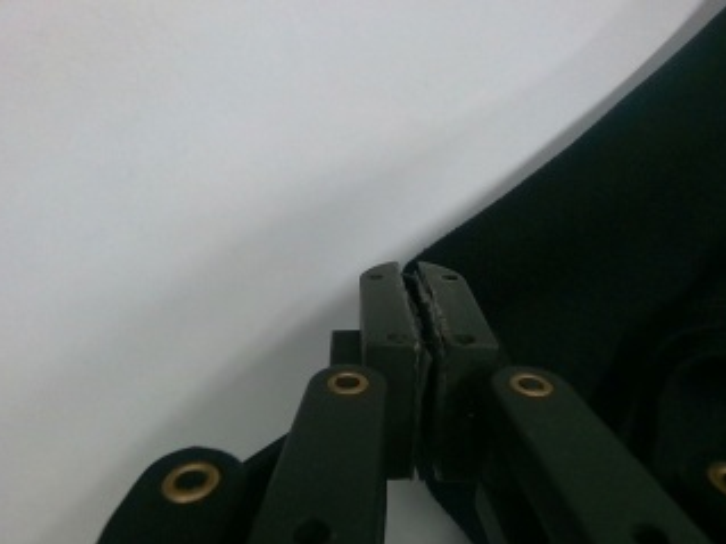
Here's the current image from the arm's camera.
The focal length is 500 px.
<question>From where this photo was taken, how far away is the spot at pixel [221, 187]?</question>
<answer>190 millimetres.</answer>
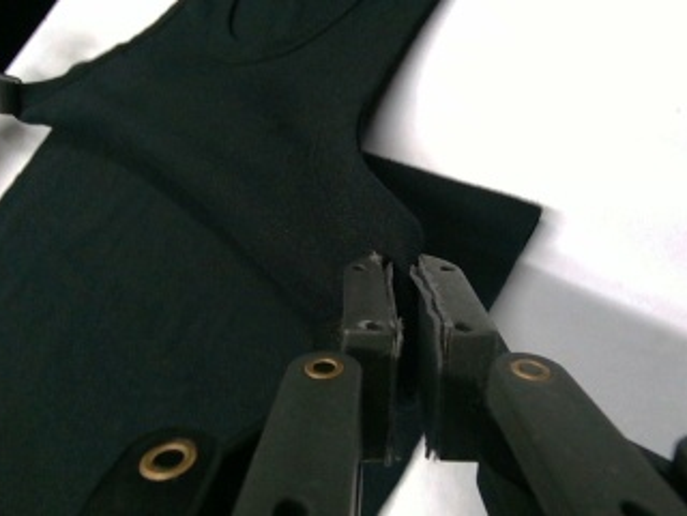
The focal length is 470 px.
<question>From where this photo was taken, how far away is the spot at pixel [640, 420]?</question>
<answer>105 millimetres.</answer>
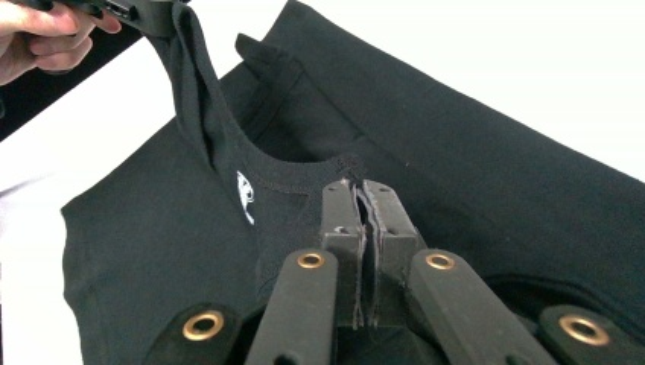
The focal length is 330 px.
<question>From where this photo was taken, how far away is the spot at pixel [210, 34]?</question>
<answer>392 millimetres.</answer>
